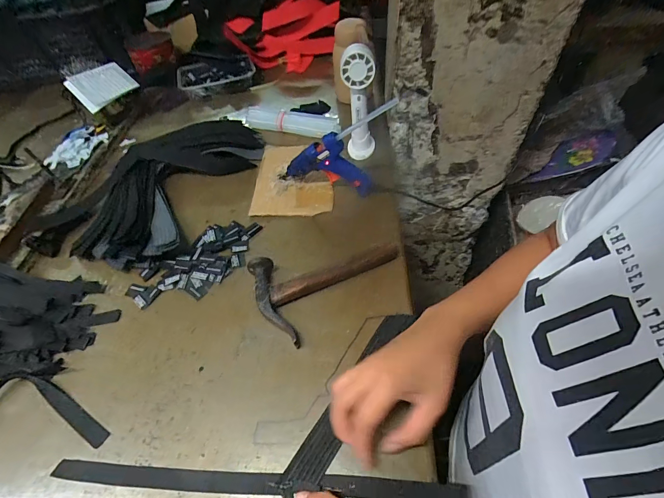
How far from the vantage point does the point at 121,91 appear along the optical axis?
2.172 feet

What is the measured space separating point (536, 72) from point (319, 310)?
0.43 meters

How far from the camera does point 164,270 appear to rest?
1.512 ft

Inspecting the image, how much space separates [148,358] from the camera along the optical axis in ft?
1.26

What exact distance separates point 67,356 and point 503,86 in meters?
0.66

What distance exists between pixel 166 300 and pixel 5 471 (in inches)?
8.27

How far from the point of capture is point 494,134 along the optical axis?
529 mm

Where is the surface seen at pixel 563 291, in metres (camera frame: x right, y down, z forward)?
(0.159, 0.029, 0.229)

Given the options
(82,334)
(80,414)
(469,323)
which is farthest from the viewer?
(82,334)

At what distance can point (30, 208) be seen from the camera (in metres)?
0.52

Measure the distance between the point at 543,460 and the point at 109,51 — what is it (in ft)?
3.62

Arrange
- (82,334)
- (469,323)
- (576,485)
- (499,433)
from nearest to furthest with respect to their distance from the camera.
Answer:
(576,485)
(499,433)
(469,323)
(82,334)

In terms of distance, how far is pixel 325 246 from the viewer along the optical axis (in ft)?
1.59

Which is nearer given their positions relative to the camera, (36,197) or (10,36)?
(36,197)

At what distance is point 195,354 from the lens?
383 mm

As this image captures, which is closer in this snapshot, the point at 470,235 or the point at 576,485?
the point at 576,485

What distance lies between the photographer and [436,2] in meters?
0.40

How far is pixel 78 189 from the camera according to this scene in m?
0.58

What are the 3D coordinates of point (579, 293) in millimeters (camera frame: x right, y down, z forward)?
(163, 29, 219)

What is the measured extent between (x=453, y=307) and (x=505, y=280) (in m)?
0.07

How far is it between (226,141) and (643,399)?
61.0cm

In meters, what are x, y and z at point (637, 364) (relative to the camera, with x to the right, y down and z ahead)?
(0.163, 0.062, 0.178)

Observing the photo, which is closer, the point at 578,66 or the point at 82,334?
the point at 82,334
